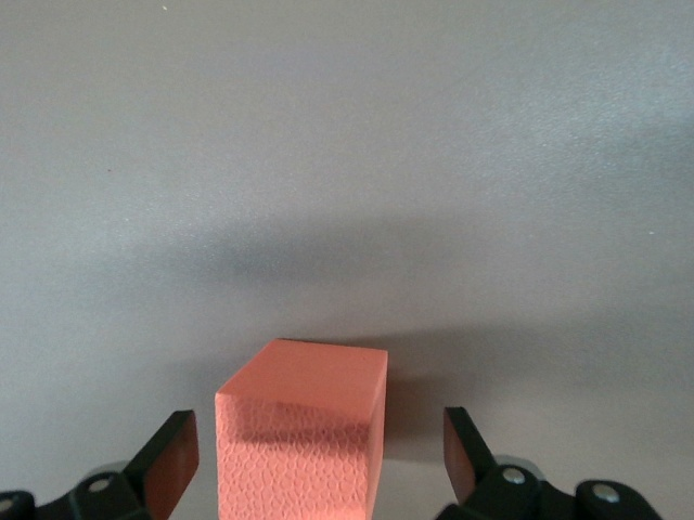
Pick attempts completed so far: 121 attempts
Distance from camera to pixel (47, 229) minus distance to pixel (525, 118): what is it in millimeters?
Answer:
approx. 61 mm
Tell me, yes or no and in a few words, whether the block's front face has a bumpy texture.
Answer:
Yes, it is bumpy.
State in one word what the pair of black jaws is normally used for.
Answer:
Gripping
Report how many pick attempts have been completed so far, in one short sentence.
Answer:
121 pick attempts have been completed so far.
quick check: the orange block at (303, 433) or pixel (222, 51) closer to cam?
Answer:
the orange block at (303, 433)
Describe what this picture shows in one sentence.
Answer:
A salmon-orange block with a textured front face sits on a smooth grey surface between two black gripper fingers.
